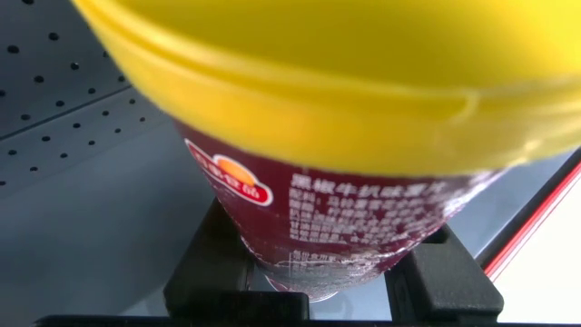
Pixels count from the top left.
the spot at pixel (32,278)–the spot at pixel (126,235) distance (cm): 7.1
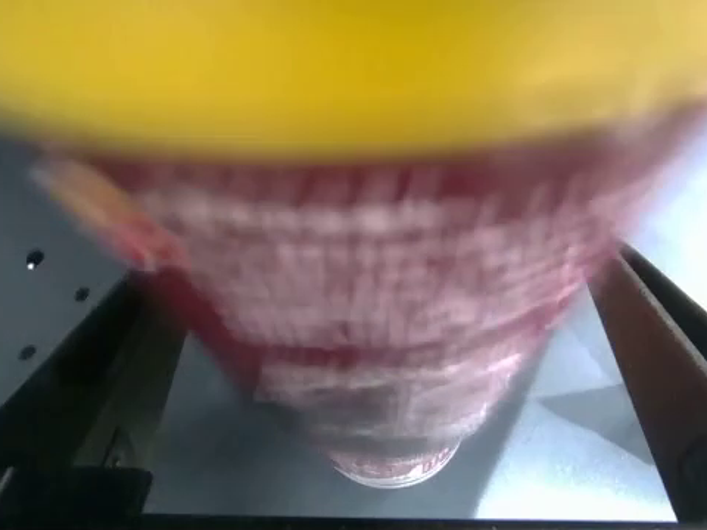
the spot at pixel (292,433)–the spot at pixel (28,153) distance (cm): 14.2
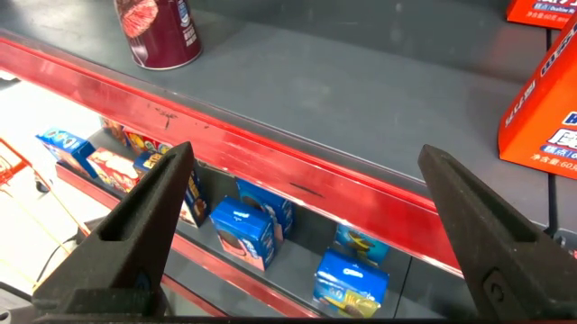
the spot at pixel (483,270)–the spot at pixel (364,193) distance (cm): 10.9
